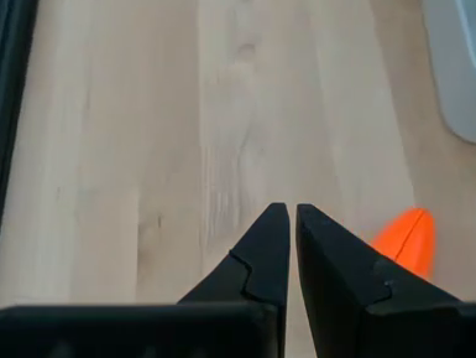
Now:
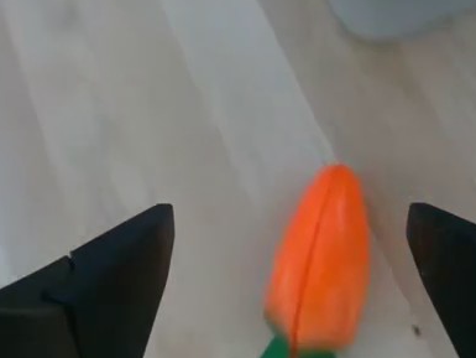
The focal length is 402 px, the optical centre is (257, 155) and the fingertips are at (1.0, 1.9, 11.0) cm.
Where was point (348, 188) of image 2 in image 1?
[428, 225]
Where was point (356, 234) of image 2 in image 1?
[426, 255]
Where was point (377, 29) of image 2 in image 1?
[474, 133]
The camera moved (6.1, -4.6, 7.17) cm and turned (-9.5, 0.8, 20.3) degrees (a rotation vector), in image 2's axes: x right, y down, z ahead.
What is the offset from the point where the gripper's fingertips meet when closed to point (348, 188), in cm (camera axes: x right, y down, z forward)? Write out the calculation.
In image 1: (428, 225)
Lens distortion: small
Corrected for the turn = (428, 225) rotated by (9.5, -0.8, -20.3) degrees = (423, 97)
Shift in y = 97 - 188 = -91 px
Pixels from centre = 97 - 155 = -58 px
Depth = (focal length * move down - pixels from centre * move ahead) / shift = (402 * (-4.6) - (-58) * 7.17) / (-91) = (-1849.2 - (-415.86)) / (-91) = -1433.34 / (-91) = 15.8 cm
Right of the camera = (x - centre x) * depth / focal length = (348 - 257) * 15.8 / 402 = 3.6 cm
Down from the camera = (y - centre y) * depth / focal length = (188 - 155) * 15.8 / 402 = 1.3 cm
Offset = (right, down, depth) - fingertips = (3.6, 1.3, 15.8) - (1.0, 1.9, 11.0) = (2.6, -0.6, 4.8) cm
Between the fingers? no
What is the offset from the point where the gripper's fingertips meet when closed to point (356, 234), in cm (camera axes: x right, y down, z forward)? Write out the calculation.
In image 1: (426, 255)
Lens distortion: small
Corrected for the turn = (426, 255) rotated by (9.5, -0.8, -20.3) degrees = (429, 126)
Shift in y = 126 - 234 = -108 px
Pixels from centre = 126 - 155 = -29 px
Depth = (focal length * move down - pixels from centre * move ahead) / shift = (402 * (-4.6) - (-29) * 7.17) / (-108) = (-1849.2 - (-207.93)) / (-108) = -1641.27 / (-108) = 15.2 cm
Right of the camera = (x - centre x) * depth / focal length = (356 - 257) * 15.2 / 402 = 3.7 cm
Down from the camera = (y - centre y) * depth / focal length = (234 - 155) * 15.2 / 402 = 3.0 cm
Offset = (right, down, depth) - fingertips = (3.7, 3.0, 15.2) - (1.0, 1.9, 11.0) = (2.7, 1.1, 4.2) cm
Between the fingers? no
